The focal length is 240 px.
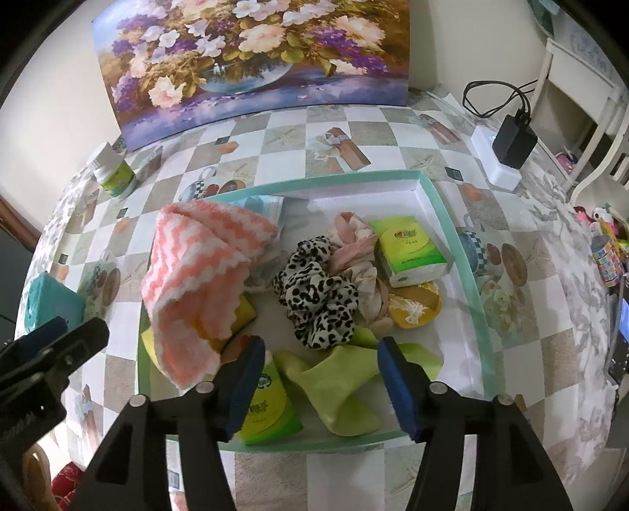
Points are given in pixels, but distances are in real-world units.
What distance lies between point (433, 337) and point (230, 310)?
16.2 cm

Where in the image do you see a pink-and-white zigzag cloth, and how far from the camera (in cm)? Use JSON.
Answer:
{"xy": [197, 275], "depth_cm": 12.6}

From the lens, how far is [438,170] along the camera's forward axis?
0.850ft

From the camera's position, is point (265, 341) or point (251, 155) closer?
point (265, 341)

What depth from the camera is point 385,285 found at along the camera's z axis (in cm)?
18.3

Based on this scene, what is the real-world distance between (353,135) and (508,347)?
1.047 feet

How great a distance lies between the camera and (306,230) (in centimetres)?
23.2

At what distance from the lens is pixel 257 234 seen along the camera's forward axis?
18.2 cm

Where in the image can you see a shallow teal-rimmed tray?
(452, 220)

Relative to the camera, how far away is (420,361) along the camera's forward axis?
165mm

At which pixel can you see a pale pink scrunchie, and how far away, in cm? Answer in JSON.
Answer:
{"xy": [354, 244], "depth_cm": 17.7}

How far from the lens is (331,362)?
0.143m

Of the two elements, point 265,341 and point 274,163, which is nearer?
point 265,341

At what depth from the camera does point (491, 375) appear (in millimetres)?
143

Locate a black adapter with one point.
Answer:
(511, 142)

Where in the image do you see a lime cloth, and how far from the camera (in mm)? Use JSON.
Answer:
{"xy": [346, 385], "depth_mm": 136}

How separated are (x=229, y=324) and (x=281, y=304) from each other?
0.043 metres

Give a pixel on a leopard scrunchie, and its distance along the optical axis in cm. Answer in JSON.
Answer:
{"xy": [315, 291], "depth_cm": 15.1}

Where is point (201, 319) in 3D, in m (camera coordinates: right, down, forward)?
(-0.077, 0.028, 0.144)

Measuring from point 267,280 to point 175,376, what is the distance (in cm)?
10.9

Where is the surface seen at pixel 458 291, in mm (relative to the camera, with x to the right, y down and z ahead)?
(125, 13, 190)

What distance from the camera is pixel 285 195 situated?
0.783 ft

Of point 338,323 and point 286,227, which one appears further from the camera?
point 286,227
